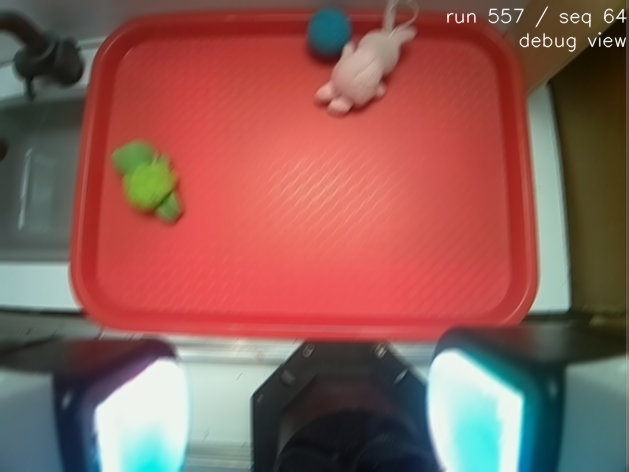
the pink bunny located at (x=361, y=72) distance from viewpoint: 28 centimeters
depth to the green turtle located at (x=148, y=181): 28 centimeters
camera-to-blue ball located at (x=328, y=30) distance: 29 centimeters
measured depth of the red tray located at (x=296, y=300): 30 centimeters
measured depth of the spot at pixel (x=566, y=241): 30 centimeters
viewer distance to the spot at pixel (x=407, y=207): 30 centimeters
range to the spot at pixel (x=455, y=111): 31 centimeters
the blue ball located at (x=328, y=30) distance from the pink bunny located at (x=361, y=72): 5 centimeters
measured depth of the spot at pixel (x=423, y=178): 31 centimeters
